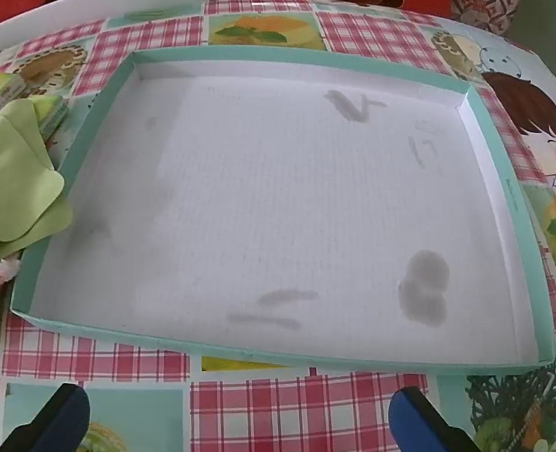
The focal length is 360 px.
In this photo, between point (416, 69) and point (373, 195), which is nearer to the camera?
point (373, 195)

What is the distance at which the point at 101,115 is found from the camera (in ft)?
0.77

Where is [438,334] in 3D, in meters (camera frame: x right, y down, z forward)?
(0.089, 0.056, 0.176)

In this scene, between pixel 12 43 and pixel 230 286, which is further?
pixel 12 43

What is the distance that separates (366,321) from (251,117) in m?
0.16

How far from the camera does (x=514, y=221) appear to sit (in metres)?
0.20

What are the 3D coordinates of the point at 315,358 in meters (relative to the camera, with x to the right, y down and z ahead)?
(0.017, 0.054, 0.143)

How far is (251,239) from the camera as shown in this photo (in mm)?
201

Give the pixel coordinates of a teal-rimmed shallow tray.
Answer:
[347, 355]

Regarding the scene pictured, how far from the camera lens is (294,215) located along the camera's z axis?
21.1cm

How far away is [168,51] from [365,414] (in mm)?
291

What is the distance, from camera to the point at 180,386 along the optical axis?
0.16 m

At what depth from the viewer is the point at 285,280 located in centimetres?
18.8

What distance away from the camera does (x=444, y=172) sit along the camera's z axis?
23.9 centimetres

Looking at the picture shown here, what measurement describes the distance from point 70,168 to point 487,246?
10.71 inches

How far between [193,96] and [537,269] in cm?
27.1

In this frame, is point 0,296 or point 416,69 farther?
point 416,69

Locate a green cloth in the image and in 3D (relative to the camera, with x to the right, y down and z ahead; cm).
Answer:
(1,179), at (-17.6, -3.8, 18.2)

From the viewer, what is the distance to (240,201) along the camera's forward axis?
0.21 m
